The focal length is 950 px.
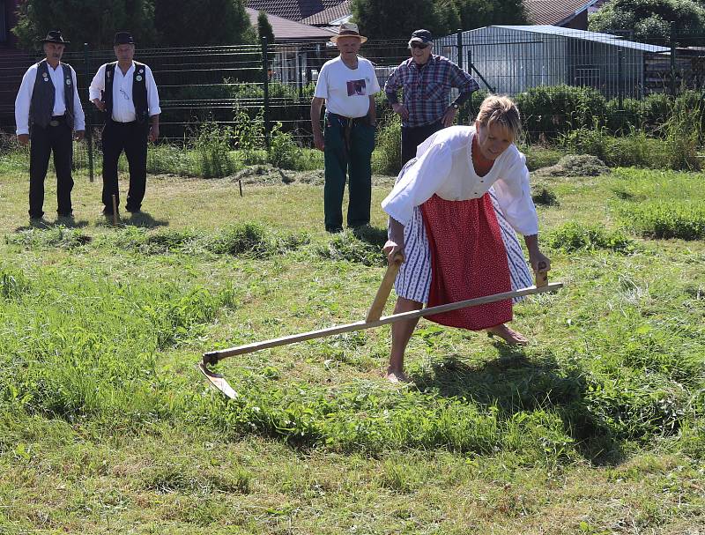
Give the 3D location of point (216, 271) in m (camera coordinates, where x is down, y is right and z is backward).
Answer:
(0.03, -1.07, -7.43)

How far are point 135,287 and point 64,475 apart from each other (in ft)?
9.34

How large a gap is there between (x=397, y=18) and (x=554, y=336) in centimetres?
2515

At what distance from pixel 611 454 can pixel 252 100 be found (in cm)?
1286

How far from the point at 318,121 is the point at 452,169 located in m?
4.38

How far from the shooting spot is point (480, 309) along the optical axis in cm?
498

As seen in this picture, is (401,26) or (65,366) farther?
(401,26)

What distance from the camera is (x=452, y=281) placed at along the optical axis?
497 centimetres

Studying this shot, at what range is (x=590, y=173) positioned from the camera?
12.5 meters

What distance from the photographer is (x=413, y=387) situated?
15.6 feet

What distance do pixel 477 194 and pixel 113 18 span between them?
17566mm

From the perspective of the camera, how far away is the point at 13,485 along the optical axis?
3.78 m

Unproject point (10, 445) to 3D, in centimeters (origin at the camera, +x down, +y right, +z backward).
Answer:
(78, -151, -417)

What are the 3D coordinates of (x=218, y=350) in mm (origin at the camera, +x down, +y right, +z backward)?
(462, -745, -5277)

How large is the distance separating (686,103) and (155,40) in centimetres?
1264

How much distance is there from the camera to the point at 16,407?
4469 millimetres

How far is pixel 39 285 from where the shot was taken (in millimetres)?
6660

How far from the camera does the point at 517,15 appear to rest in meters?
38.8

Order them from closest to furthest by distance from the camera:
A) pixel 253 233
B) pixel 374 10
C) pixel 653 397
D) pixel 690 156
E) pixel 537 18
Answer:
1. pixel 653 397
2. pixel 253 233
3. pixel 690 156
4. pixel 374 10
5. pixel 537 18

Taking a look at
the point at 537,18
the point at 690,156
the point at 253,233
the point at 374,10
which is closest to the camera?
the point at 253,233

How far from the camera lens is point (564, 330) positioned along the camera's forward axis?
221 inches

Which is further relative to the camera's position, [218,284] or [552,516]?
[218,284]

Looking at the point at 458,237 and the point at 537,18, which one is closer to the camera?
the point at 458,237
